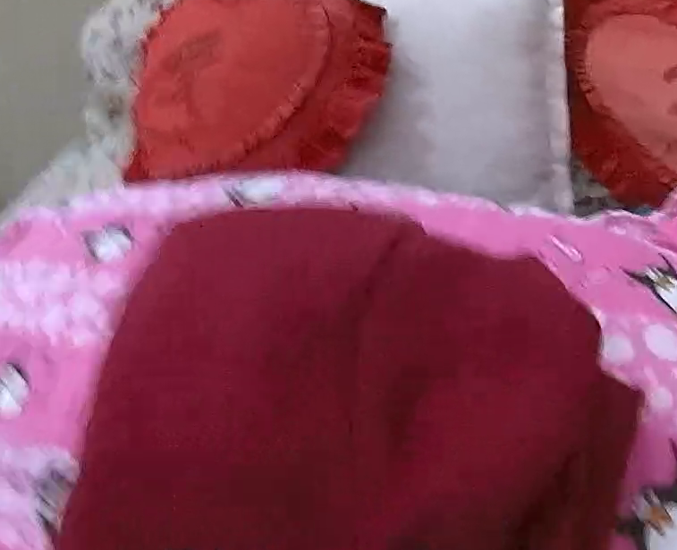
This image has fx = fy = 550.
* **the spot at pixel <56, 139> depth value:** 55.8 inches
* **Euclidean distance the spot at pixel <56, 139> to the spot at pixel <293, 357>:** 60.4 inches
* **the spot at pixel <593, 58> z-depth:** 24.1 inches
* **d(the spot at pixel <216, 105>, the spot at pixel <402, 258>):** 20.2 inches
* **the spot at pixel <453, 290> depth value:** 7.3 inches
